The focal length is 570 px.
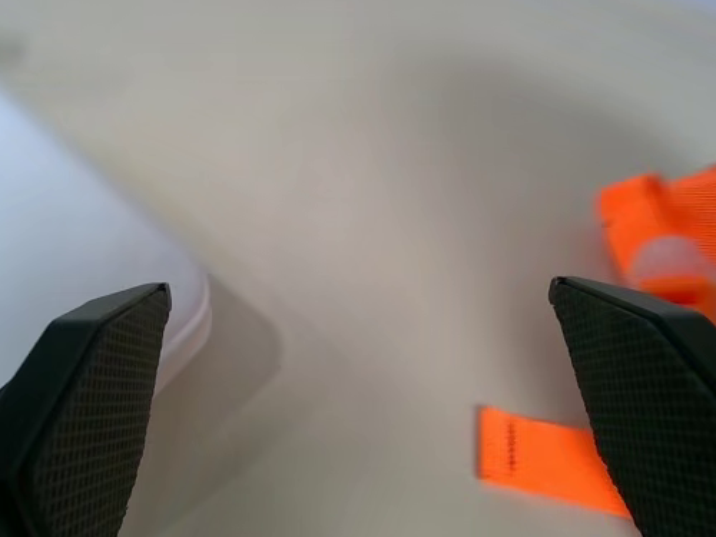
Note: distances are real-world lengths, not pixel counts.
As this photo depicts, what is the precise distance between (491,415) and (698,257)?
85mm

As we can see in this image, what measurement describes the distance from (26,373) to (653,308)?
0.080m

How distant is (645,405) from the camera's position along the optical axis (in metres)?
0.077

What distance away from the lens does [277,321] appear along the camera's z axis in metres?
0.186

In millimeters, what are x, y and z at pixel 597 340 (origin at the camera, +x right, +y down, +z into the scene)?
(37, 11, 90)

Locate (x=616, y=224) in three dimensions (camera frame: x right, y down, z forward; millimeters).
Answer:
(97, -17, 219)

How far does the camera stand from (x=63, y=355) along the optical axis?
6.6 cm

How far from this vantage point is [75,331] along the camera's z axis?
70mm

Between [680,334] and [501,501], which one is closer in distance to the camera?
[680,334]

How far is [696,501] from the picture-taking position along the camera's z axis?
68 mm

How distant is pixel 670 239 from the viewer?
199 millimetres

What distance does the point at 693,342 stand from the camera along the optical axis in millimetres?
72

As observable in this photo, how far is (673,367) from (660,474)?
0.047 feet

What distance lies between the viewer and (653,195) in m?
0.210

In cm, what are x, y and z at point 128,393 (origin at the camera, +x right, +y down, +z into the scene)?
(-3.3, 1.8, 7.9)

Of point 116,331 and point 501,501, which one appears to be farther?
point 501,501

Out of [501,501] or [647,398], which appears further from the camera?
[501,501]

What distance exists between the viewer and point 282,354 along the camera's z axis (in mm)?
179

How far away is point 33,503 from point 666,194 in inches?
8.58
